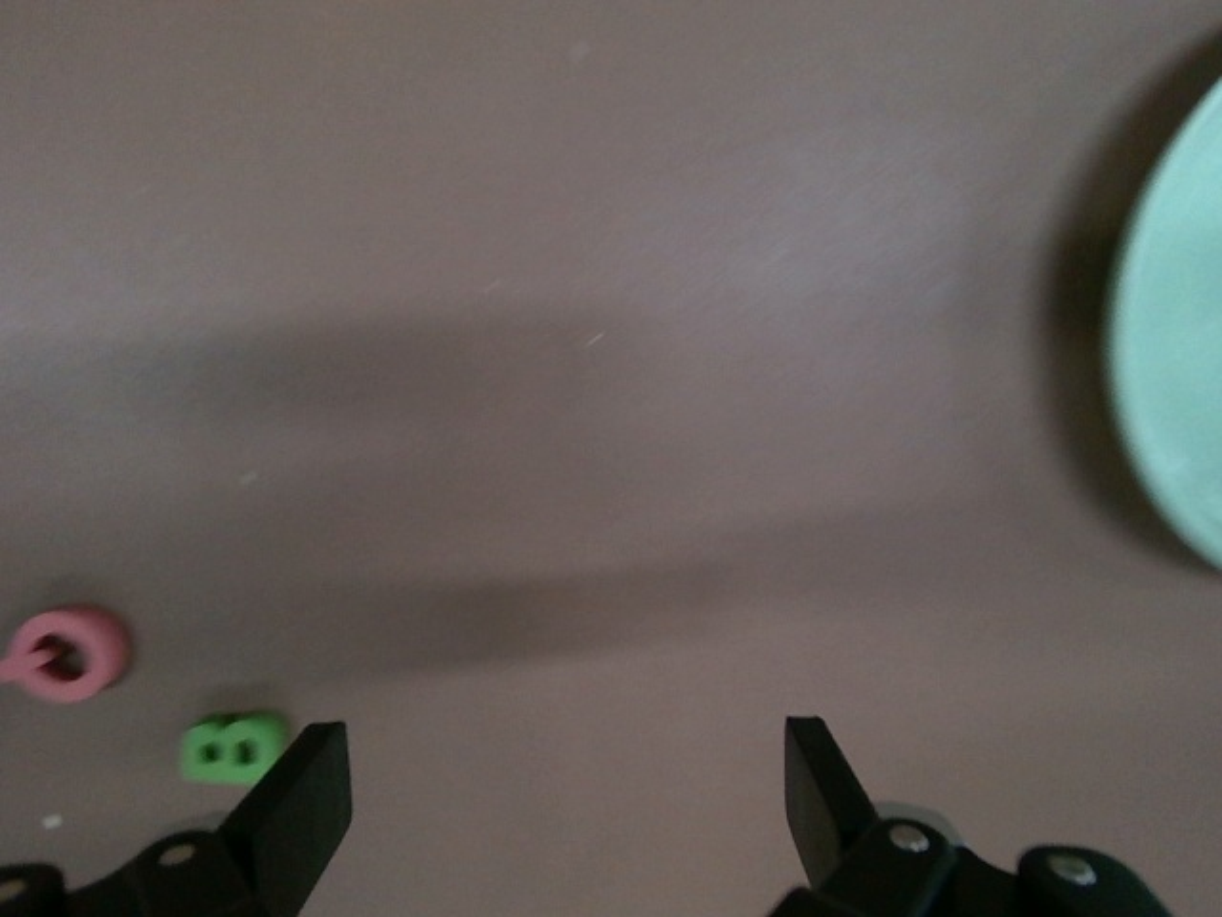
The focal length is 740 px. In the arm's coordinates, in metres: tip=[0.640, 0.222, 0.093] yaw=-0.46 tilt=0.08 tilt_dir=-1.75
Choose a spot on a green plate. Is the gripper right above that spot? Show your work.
Green plate: pixel (1165, 335)
Where the gripper would land: (575, 583)
Error right in the picture ~ 0.194 m
Error up in the picture ~ 0.082 m
Picture right, in the arm's axes = (cos(yaw), sin(yaw)) = (cos(-0.46), sin(-0.46)) = (0.896, -0.444)
Picture up, in the arm's axes = (-sin(yaw), cos(yaw)) = (0.444, 0.896)
Move = error right * picture right + error up * picture up = 0.194 * (0.896, -0.444) + 0.082 * (0.444, 0.896) = (0.210, -0.013) m
Target = tip + move = (0.640, 0.222) + (0.210, -0.013) = (0.850, 0.209) m
Distance to move = sqrt(0.210**2 + (-0.013)**2) = 0.210 m
Lined up (within 0.02 m)? 0.210 >= 0.02, so no
